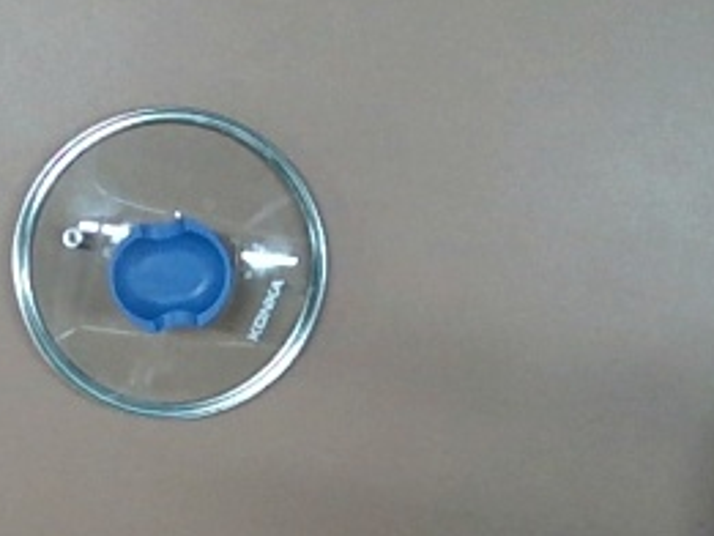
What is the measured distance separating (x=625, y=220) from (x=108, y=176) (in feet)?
0.943

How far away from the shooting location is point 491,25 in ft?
1.978

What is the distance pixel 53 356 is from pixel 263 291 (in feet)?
0.405

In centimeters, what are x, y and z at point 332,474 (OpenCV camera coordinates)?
(-1.5, 12.0, 61.0)

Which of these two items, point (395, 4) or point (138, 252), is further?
point (395, 4)

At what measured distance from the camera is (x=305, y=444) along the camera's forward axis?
605 mm

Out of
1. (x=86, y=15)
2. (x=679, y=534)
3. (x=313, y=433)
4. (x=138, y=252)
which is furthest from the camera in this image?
(x=679, y=534)

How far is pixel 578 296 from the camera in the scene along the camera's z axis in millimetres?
624

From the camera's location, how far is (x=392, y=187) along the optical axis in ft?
1.973

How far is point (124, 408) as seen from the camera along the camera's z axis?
58.6 cm

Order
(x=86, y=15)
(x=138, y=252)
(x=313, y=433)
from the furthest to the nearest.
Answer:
(x=313, y=433) > (x=86, y=15) > (x=138, y=252)

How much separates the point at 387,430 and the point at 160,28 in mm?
256

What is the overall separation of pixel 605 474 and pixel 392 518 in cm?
12.6

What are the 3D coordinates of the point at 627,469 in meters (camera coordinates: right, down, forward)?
(0.155, 0.118, 0.638)

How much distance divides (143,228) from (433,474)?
0.224 meters

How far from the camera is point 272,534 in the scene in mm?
607

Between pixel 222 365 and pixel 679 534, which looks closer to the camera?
pixel 222 365

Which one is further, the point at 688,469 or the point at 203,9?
the point at 688,469

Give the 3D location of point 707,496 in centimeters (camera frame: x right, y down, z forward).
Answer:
(20.2, 13.5, 64.7)

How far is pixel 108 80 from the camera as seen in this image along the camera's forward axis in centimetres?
57.1

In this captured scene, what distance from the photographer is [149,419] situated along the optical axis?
0.590m

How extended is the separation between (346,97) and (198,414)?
19.3 cm

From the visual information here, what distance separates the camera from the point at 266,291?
59.4 centimetres
